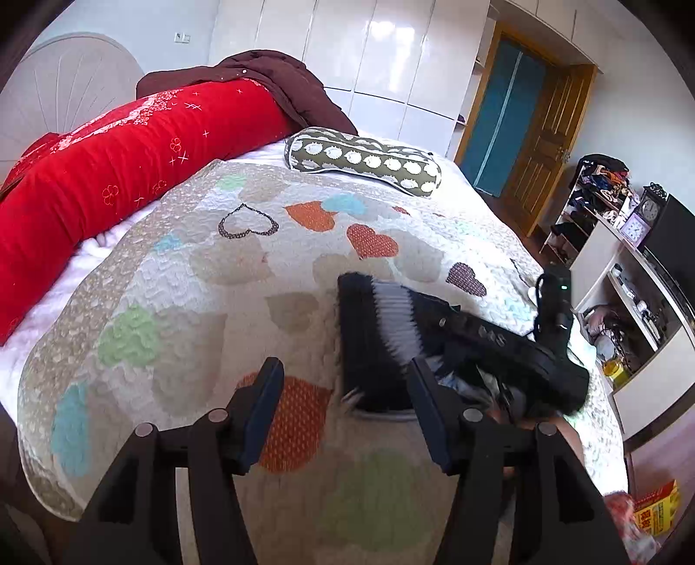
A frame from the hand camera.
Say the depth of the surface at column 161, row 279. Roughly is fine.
about 29 centimetres

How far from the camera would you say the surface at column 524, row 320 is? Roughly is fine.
about 36 centimetres

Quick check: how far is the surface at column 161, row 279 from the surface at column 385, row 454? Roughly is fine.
about 33 centimetres

